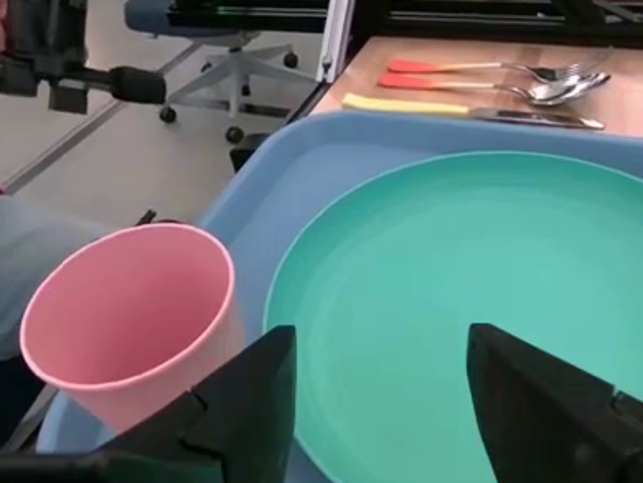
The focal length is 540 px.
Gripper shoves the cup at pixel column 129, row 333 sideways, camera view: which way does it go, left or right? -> Left.
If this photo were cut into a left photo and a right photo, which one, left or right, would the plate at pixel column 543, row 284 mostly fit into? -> Right.
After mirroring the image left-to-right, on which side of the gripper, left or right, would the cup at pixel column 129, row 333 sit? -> Right.
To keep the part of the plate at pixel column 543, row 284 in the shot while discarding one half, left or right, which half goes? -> Left.
